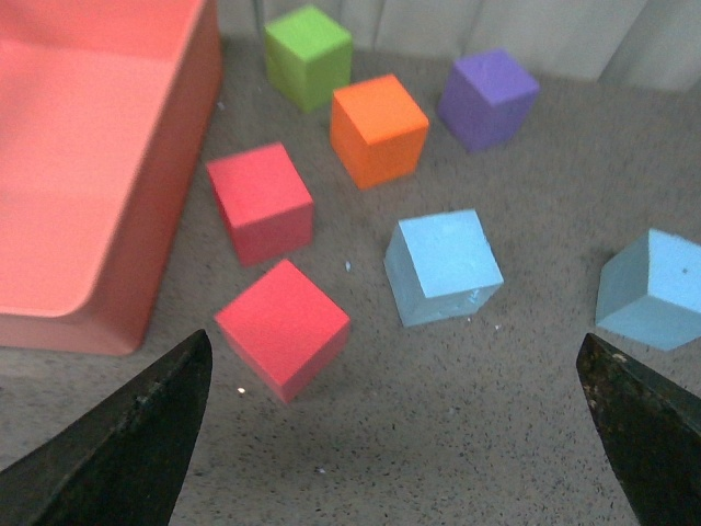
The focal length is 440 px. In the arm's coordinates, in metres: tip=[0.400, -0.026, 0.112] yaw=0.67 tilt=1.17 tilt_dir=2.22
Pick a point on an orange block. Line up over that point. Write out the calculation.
Orange block: at (378, 123)
Spot straight below the gripper: (338, 505)
Error right in the picture ≈ 0.019 m
Error up in the picture ≈ 0.261 m
Picture right, in the arm's axes = (cos(yaw), sin(yaw)) = (cos(0.67), sin(0.67)) = (0.784, 0.621)
Picture up, in the arm's axes = (-sin(yaw), cos(yaw)) = (-0.621, 0.784)
Move = error right * picture right + error up * picture up = 0.019 * (0.784, 0.621) + 0.261 * (-0.621, 0.784) = (-0.147, 0.216) m
Goal = tip + move = (0.400, -0.026) + (-0.147, 0.216) = (0.253, 0.190) m
Distance to move = sqrt((-0.147)^2 + 0.216^2) = 0.261 m
Lined up before the move (within 0.02 m)? 0.261 >= 0.02, so no
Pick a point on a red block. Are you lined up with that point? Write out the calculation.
Red block: at (264, 199)
Spot straight below the gripper: (338, 505)
Error right in the picture ≈ -0.062 m
Error up in the picture ≈ 0.175 m
Picture right, in the arm's axes = (cos(yaw), sin(yaw)) = (cos(0.67), sin(0.67)) = (0.784, 0.621)
Picture up, in the arm's axes = (-sin(yaw), cos(yaw)) = (-0.621, 0.784)
Move = error right * picture right + error up * picture up = -0.062 * (0.784, 0.621) + 0.175 * (-0.621, 0.784) = (-0.157, 0.099) m
Goal = tip + move = (0.400, -0.026) + (-0.157, 0.099) = (0.243, 0.073) m
Distance to move = sqrt((-0.157)^2 + 0.099^2) = 0.186 m
Lined up (within 0.02 m)? 0.186 >= 0.02, so no
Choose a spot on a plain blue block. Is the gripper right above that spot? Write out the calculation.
Plain blue block: at (444, 274)
Spot straight below the gripper: (338, 505)
Error right in the picture ≈ 0.063 m
Error up in the picture ≈ 0.128 m
Picture right, in the arm's axes = (cos(yaw), sin(yaw)) = (cos(0.67), sin(0.67)) = (0.784, 0.621)
Picture up, in the arm's axes = (-sin(yaw), cos(yaw)) = (-0.621, 0.784)
Move = error right * picture right + error up * picture up = 0.063 * (0.784, 0.621) + 0.128 * (-0.621, 0.784) = (-0.030, 0.139) m
Goal = tip + move = (0.400, -0.026) + (-0.030, 0.139) = (0.370, 0.113) m
Distance to move = sqrt((-0.030)^2 + 0.139^2) = 0.142 m
Lined up (within 0.02 m)? 0.142 >= 0.02, so no
